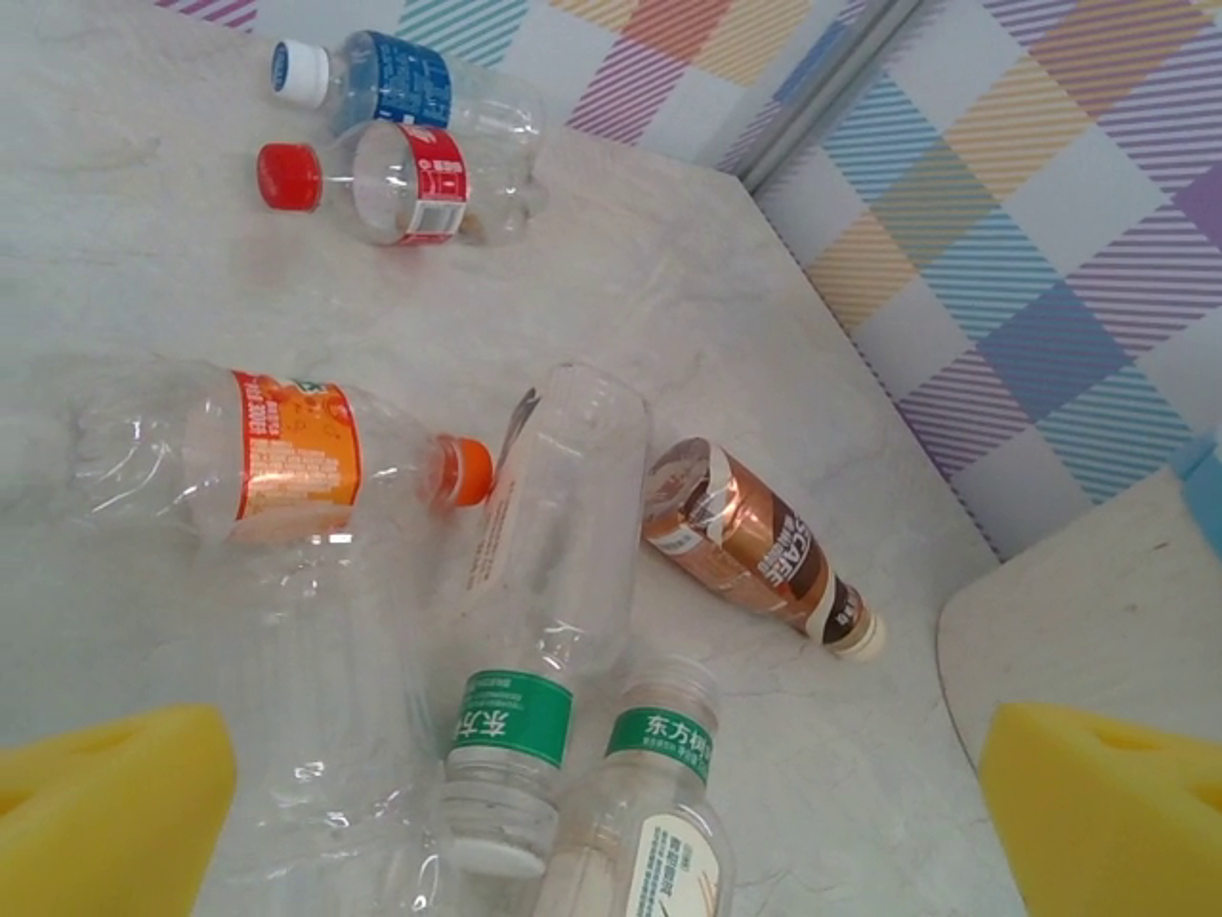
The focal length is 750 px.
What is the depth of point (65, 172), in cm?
32.3
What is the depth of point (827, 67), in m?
0.721
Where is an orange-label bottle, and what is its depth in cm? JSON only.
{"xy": [287, 459], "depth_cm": 24.7}
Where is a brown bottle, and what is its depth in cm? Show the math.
Pixel: (745, 545)
Edge pixels: (728, 602), (799, 514)
Apparent span = √((799 - 728)² + (602 - 514)²) = 113 px
Actual span ≈ 5.7 cm
Depth = focal length × actual span / apparent span = 750 × 5.7 / 113 = 37.8 cm
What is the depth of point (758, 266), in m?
0.689
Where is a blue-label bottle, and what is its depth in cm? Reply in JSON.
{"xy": [401, 81], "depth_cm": 41.1}
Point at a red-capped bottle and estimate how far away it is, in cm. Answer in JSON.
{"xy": [392, 182], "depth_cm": 37.4}
